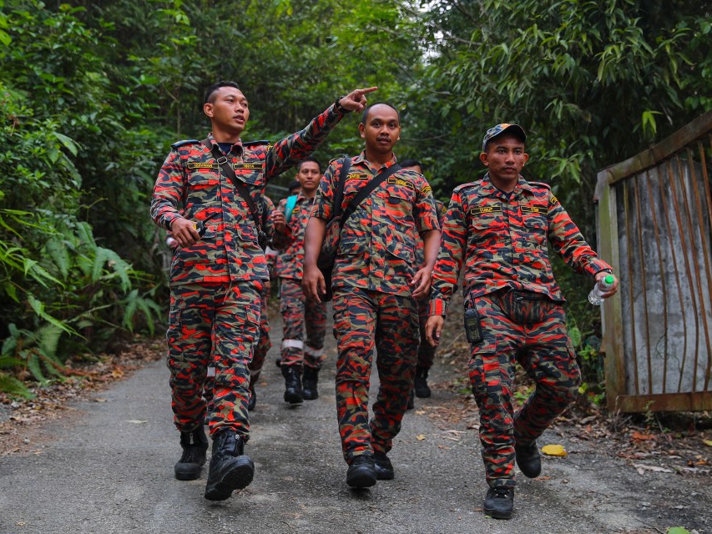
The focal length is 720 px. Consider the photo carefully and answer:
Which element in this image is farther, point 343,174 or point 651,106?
point 651,106

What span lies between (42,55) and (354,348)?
7.16 m

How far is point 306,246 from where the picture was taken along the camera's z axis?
14.2 feet

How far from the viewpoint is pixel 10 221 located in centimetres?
675

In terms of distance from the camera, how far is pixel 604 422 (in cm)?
550

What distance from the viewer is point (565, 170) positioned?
6.27 m

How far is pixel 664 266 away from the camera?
5.45 meters

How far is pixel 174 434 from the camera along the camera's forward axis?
5.30m

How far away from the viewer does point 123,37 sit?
1254cm

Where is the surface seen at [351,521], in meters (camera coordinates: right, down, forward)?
(-0.02, 1.20, 3.39)

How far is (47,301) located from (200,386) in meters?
4.04

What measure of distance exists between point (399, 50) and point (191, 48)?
3.42 m

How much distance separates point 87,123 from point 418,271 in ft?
20.1

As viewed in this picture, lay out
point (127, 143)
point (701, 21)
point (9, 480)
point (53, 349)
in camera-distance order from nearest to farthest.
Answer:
point (9, 480) < point (701, 21) < point (53, 349) < point (127, 143)

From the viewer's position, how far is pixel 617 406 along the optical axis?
17.6 ft

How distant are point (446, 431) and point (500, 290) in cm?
218

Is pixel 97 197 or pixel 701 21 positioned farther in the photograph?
pixel 97 197

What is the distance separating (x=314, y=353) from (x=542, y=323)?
3464mm

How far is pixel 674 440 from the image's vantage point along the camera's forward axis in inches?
201

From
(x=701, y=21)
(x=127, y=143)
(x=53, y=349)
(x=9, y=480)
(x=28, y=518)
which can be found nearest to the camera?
(x=28, y=518)

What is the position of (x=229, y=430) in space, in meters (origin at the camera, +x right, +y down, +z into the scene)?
(-0.62, 0.80, 3.50)

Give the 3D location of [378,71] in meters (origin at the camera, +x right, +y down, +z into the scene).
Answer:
(0.42, -3.67, 13.49)

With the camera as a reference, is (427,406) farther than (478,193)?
Yes
